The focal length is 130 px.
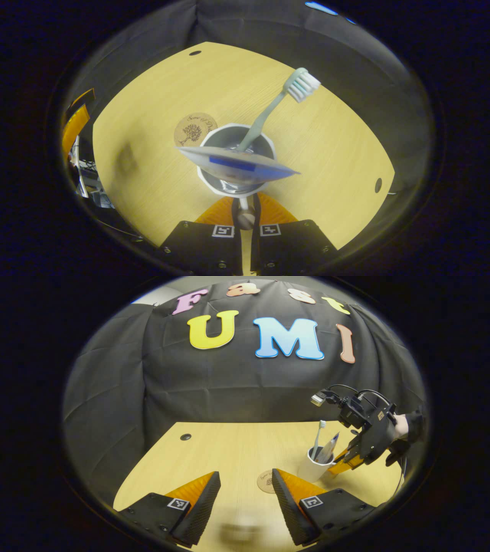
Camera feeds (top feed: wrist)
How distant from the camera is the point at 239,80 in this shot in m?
0.303

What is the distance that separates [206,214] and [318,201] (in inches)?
8.67

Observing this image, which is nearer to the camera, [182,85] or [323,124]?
[323,124]

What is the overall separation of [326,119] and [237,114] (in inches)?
8.84

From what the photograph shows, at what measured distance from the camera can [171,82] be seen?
308 millimetres

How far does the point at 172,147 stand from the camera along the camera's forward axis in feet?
0.770

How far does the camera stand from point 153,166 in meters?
0.218

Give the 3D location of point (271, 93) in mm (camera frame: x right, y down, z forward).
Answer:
(66, -141, 288)

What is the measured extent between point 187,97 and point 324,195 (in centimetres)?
42.3

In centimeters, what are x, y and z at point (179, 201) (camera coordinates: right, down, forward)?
(-13.3, 13.7, 19.5)

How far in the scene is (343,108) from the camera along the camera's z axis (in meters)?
0.279

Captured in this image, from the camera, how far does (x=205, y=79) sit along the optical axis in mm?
306

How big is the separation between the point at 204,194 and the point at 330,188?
0.260 meters

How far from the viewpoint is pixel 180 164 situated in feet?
0.732

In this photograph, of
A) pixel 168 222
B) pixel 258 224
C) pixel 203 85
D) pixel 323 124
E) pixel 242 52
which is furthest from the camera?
pixel 242 52

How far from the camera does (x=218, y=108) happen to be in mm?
268

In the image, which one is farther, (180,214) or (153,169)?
(153,169)

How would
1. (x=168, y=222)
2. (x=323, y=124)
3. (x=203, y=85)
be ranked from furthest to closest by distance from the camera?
(x=203, y=85) → (x=323, y=124) → (x=168, y=222)

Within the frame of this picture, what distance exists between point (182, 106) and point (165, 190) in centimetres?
22.9

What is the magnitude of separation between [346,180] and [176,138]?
0.408m

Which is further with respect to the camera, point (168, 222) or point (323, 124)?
point (323, 124)

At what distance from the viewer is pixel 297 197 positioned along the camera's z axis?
199 millimetres

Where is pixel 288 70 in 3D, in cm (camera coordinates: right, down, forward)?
(14.3, -27.2, 33.2)
